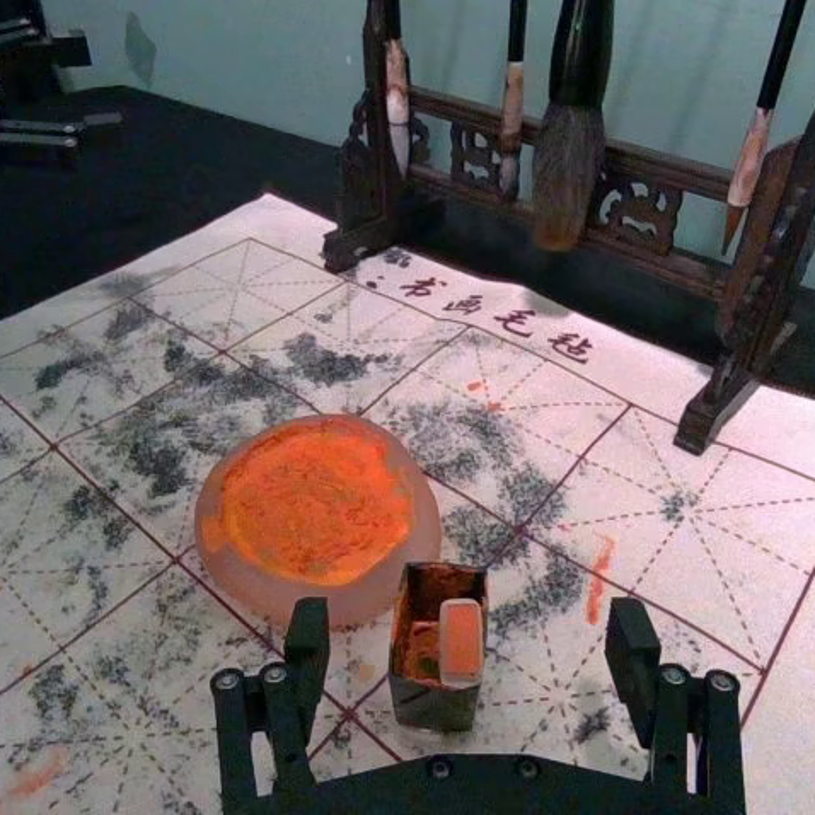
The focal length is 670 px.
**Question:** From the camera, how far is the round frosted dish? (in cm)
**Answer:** 26.1 cm.

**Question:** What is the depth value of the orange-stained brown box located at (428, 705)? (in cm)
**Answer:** 18.9 cm.

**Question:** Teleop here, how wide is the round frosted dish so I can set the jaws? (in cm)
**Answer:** 8.7 cm.

